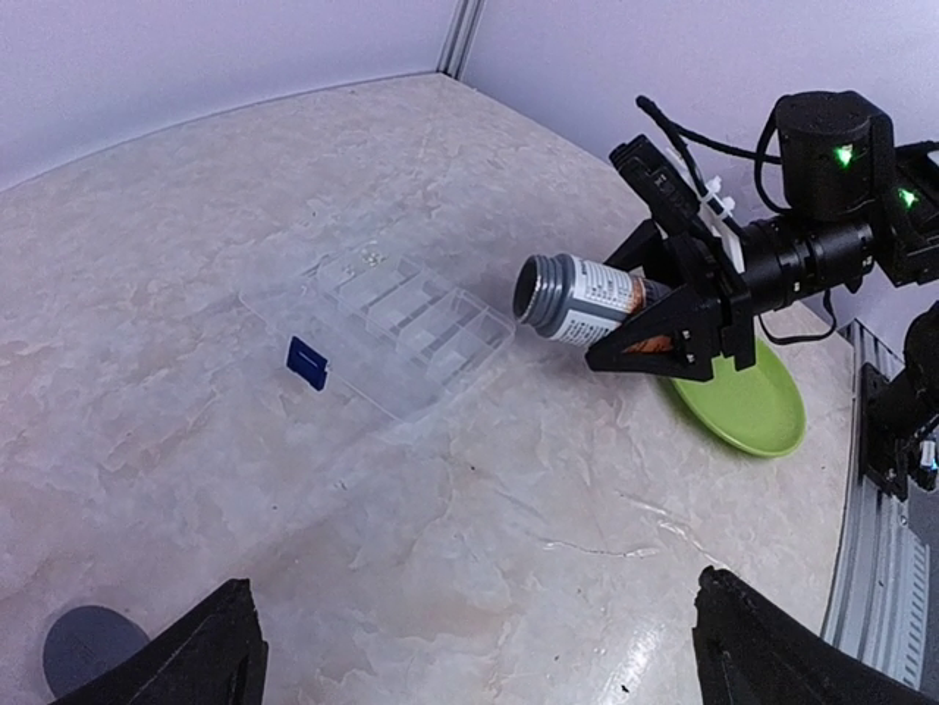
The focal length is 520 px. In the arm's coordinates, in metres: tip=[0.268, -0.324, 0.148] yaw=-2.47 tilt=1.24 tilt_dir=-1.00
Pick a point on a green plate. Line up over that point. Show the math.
Green plate: at (754, 407)
Where the gripper would land: (388, 688)
Error right in the image ≈ 0.280 m
Error up in the image ≈ 0.201 m
Image right, in the arm's axes = (cos(yaw), sin(yaw)) = (cos(-2.47), sin(-2.47)) = (-0.783, -0.622)
Image up, in the arm's axes = (-sin(yaw), cos(yaw)) = (0.622, -0.783)
Move = error right × image right + error up × image up = 0.280 × (-0.783, -0.622) + 0.201 × (0.622, -0.783) = (-0.094, -0.332) m
Goal = tip + move = (0.268, -0.324) + (-0.094, -0.332) = (0.174, -0.656) m
Length of the move = √((-0.094)² + (-0.332)²) = 0.345 m
Lined up before moving (within 0.02 m)? 0.345 ≥ 0.02, so no
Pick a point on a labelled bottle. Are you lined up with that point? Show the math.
Labelled bottle: at (575, 300)
Where the gripper would land: (388, 688)
Error right in the image ≈ 0.080 m
Error up in the image ≈ 0.193 m
Image right, in the arm's axes = (cos(yaw), sin(yaw)) = (cos(-2.47), sin(-2.47)) = (-0.783, -0.622)
Image up, in the arm's axes = (-sin(yaw), cos(yaw)) = (0.622, -0.783)
Move = error right × image right + error up × image up = 0.080 × (-0.783, -0.622) + 0.193 × (0.622, -0.783) = (0.057, -0.201) m
Goal = tip + move = (0.268, -0.324) + (0.057, -0.201) = (0.325, -0.525) m
Length of the move = √(0.057² + (-0.201)²) = 0.209 m
Lined up (within 0.02 m)? 0.209 ≥ 0.02, so no
